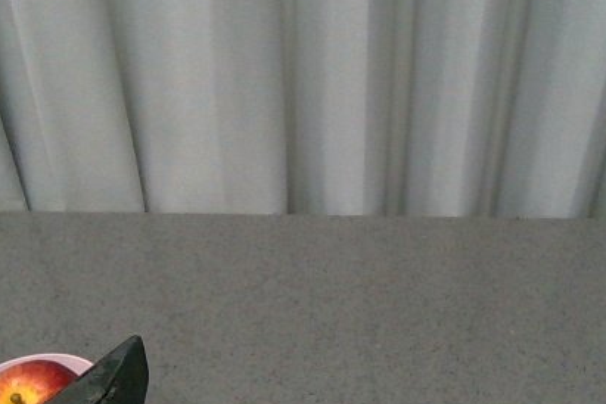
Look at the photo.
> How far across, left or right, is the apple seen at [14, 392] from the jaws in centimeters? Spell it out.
twenty centimetres left
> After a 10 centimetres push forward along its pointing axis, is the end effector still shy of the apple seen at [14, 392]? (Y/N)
Y
